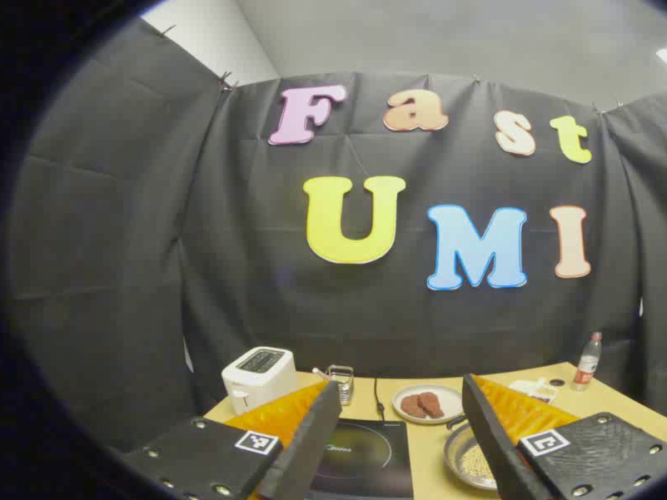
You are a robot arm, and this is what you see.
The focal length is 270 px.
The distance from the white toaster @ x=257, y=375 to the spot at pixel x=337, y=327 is 401 millimeters.
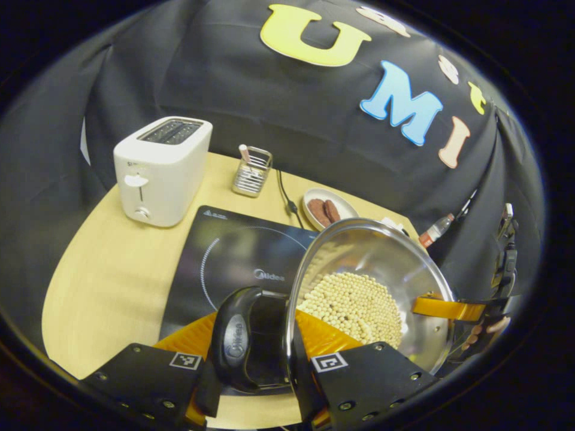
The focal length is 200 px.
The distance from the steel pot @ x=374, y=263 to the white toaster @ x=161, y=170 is 342 millimeters.
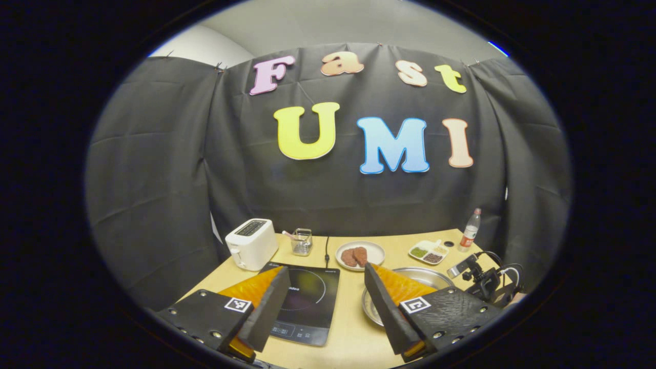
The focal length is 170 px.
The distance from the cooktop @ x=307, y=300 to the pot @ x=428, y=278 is 390 millimeters.
